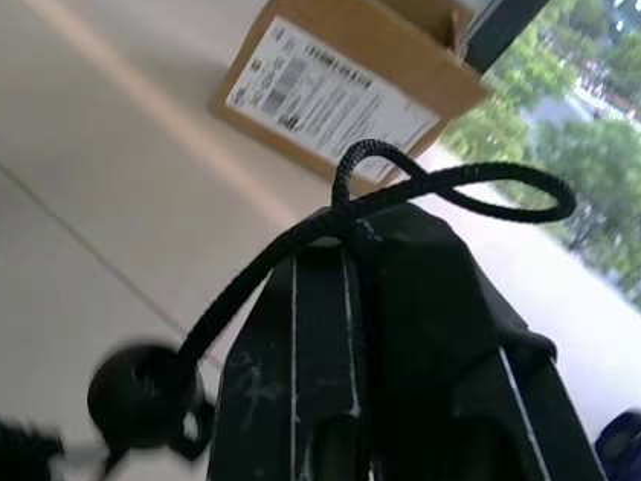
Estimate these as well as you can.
Query: The spot at pixel (325, 260) from the spot at pixel (168, 119), distance, in millimeters?
Result: They're about 312 mm apart.
Query: What distance separates the spot at pixel (168, 119) from the camera, in millimeters?
Result: 363 mm.
Query: please estimate depth for the spot at pixel (310, 142)
[millimeters]
Result: It's roughly 393 mm from the lens.
Query: Find how much deeper the spot at pixel (518, 12) is than the spot at pixel (325, 260) in this image. [millimeters]
Result: By about 600 mm.
Query: Work out how much farther the spot at pixel (254, 80) lies from the camera than the spot at pixel (57, 223) does. [millimeters]
Result: The spot at pixel (254, 80) sits 92 mm further back.
Query: The spot at pixel (173, 374) is how far from the camera, in millimeters?
Result: The spot at pixel (173, 374) sits about 93 mm away.
Query: Give an estimate of the distance between the spot at pixel (173, 374) and the spot at pixel (518, 12). [millimeters]
Result: I'd say 692 mm.
